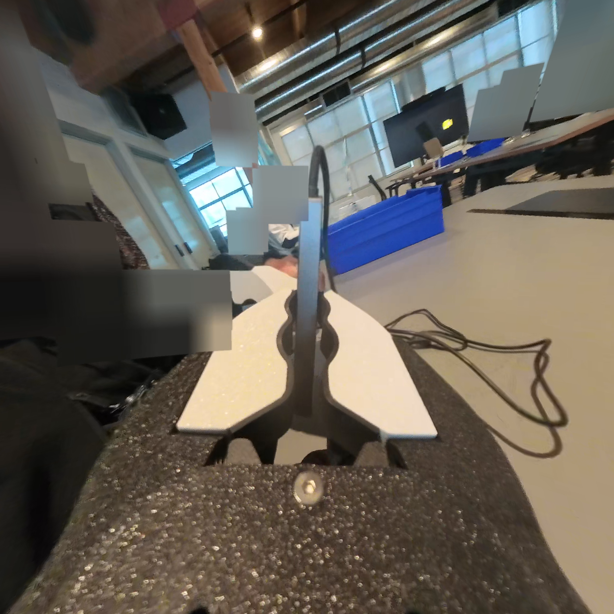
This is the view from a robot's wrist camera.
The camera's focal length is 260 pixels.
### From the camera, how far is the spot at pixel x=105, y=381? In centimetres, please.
28.2 cm.

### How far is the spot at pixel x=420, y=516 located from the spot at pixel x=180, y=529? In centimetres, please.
4.1 cm.

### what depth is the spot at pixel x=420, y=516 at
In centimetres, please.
4.5 cm.

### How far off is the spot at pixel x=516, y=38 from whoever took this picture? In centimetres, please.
487.4 cm.

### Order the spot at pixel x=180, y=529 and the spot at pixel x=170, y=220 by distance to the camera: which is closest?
The spot at pixel x=180, y=529.

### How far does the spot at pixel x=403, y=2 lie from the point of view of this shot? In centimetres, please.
363.9 cm.

